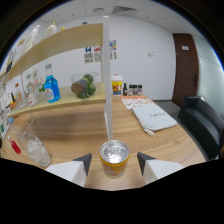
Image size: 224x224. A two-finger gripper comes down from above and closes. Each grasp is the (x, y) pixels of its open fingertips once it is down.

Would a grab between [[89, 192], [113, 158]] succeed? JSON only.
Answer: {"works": false, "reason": "finger_hits_object"}

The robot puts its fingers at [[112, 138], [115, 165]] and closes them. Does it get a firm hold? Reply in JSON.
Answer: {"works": false, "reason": "finger_hits_object"}

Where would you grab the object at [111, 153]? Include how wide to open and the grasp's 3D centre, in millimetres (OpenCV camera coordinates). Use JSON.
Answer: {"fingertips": [[96, 158], [133, 158]], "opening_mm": 76, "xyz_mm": [5, 93, 158]}

